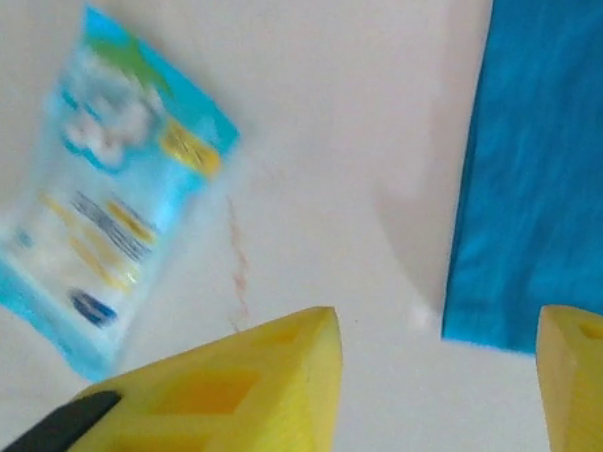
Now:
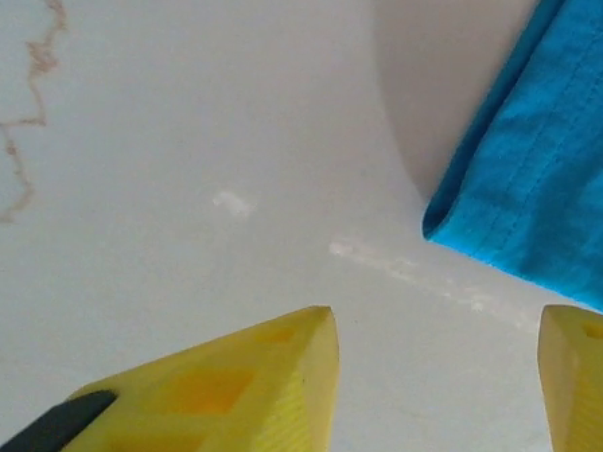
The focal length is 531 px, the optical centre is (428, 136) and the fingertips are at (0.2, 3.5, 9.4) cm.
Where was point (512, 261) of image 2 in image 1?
[500, 341]
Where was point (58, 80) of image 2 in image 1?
[248, 287]
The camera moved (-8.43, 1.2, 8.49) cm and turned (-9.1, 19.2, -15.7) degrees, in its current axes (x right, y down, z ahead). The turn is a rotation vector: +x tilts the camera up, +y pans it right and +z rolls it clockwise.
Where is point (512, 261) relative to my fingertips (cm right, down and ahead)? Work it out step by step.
Match in image 1: (500, 341)
Lens distortion: small
Corrected for the turn = (500, 341) rotated by (9.1, -19.2, 15.7) degrees = (277, 241)
Shift in x = 277 - 512 = -235 px
Pixels from centre = 277 - 428 = -151 px
Depth = (focal length × move right - pixels from centre × move ahead) / shift = (531 × (-8.43) - (-151) × 8.49) / (-235) = (-4476.33 - (-1281.99)) / (-235) = -3194.34 / (-235) = 13.6 cm
Right of the camera = (x - centre x) × depth / focal length = (512 - 428) × 13.6 / 531 = 2.2 cm
Down from the camera = (y - centre y) × depth / focal length = (261 - 136) × 13.6 / 531 = 3.2 cm
From the fingertips = (right, down, depth) - fingertips = (2.2, 3.2, 13.6) - (0.2, 3.5, 9.4) = (2.0, -0.3, 4.2) cm
Between the fingers? no
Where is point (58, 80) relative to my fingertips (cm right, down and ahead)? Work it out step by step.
Match in image 1: (248, 287)
Lens distortion: small
Corrected for the turn = (248, 287) rotated by (9.1, -19.2, 15.7) degrees = (-6, 130)
Shift in x = -6 - 58 = -64 px
Pixels from centre = -6 - 428 = -434 px
Depth = (focal length × move right - pixels from centre × move ahead) / shift = (531 × (-8.43) - (-434) × 8.49) / (-64) = (-4476.33 - (-3684.66)) / (-64) = -791.67 / (-64) = 12.4 cm
Right of the camera = (x - centre x) × depth / focal length = (58 - 428) × 12.4 / 531 = -8.6 cm
Down from the camera = (y - centre y) × depth / focal length = (80 - 136) × 12.4 / 531 = -1.3 cm
From the fingertips = (right, down, depth) - fingertips = (-8.6, -1.3, 12.4) - (0.2, 3.5, 9.4) = (-8.8, -4.8, 3.0) cm
Between the fingers? no
